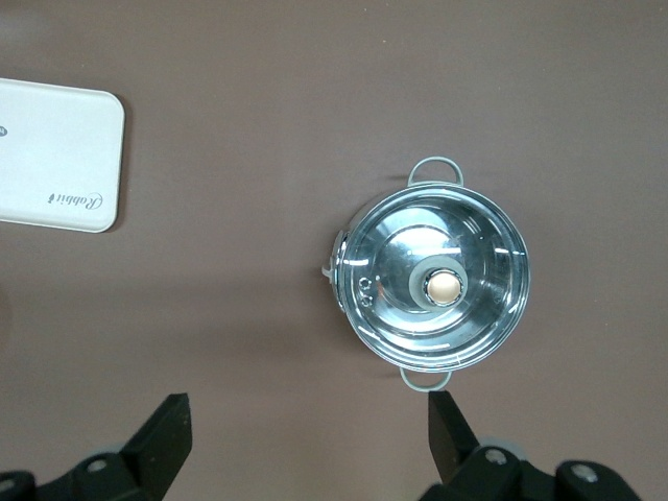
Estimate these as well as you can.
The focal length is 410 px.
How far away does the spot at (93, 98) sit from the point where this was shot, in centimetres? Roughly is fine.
Somewhere near 63 cm.
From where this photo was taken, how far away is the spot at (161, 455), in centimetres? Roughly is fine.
12 cm.
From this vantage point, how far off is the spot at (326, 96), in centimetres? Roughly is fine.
About 62 cm.
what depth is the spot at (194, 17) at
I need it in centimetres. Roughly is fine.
That's 62 cm.
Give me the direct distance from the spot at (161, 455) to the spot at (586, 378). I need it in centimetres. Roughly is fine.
Straight line: 72 cm.
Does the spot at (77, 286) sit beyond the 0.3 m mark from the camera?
yep
